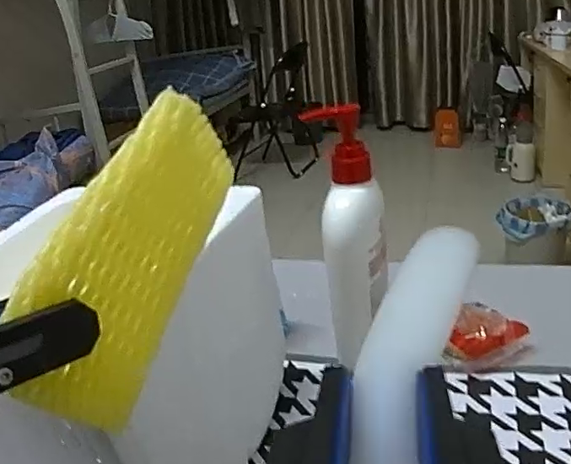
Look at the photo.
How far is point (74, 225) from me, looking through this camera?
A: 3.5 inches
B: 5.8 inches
B
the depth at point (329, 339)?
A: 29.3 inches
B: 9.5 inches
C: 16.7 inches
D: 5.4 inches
C
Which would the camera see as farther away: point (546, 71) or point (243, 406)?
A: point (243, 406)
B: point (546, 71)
B
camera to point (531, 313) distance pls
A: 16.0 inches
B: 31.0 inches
A
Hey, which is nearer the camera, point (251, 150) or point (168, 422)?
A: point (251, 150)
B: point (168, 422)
B
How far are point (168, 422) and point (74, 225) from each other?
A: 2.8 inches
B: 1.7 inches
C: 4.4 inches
C
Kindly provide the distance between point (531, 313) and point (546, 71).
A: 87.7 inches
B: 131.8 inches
A
